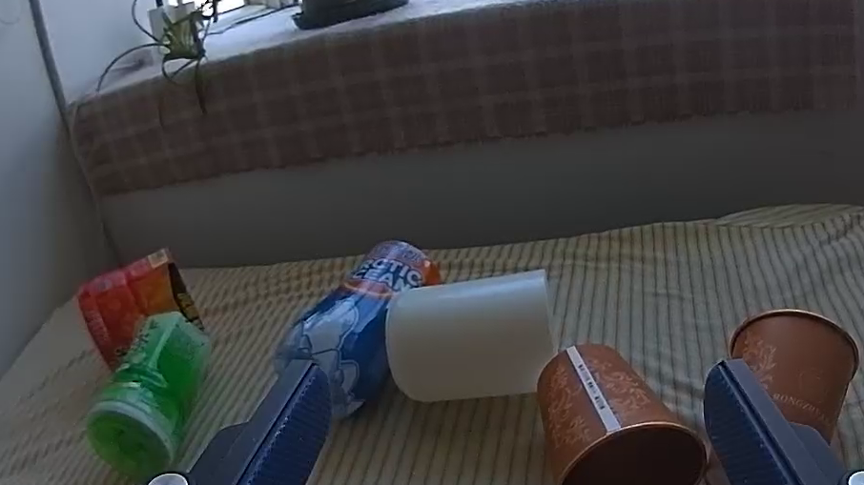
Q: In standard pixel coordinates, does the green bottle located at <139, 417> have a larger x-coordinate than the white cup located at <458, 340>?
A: no
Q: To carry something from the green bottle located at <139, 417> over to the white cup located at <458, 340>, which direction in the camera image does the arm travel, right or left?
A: right
